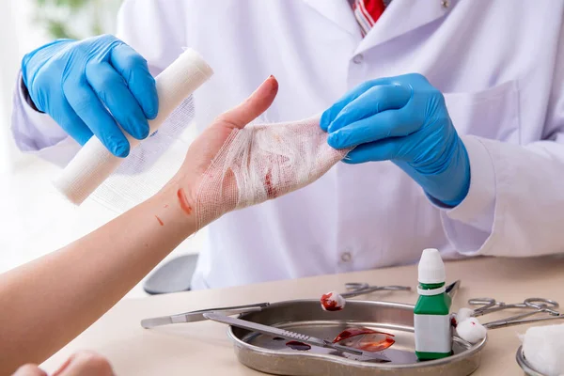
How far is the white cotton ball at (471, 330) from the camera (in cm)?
87.8
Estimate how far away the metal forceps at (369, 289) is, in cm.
106.0
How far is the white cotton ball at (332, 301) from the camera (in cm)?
94.8
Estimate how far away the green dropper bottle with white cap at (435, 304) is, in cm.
86.2
